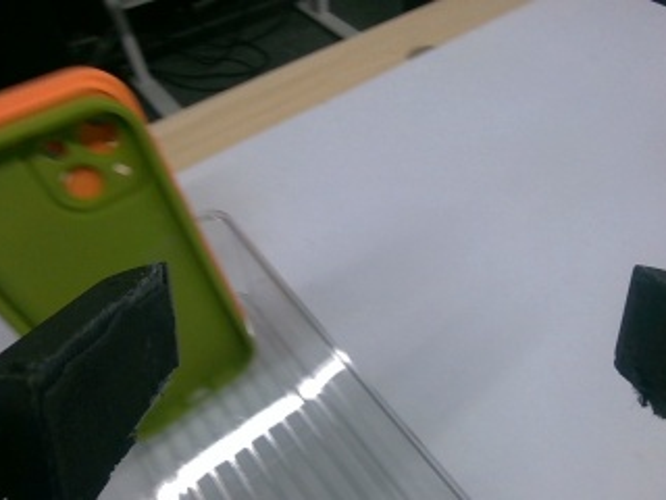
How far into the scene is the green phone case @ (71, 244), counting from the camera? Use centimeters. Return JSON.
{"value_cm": 17.7}
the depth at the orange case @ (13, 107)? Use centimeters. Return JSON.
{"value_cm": 15.1}
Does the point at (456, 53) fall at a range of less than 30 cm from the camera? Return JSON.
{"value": false}
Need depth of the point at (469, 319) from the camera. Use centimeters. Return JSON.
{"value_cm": 26.8}
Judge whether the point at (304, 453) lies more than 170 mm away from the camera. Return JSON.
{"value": true}
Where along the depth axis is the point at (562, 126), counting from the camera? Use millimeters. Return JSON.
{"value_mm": 366}
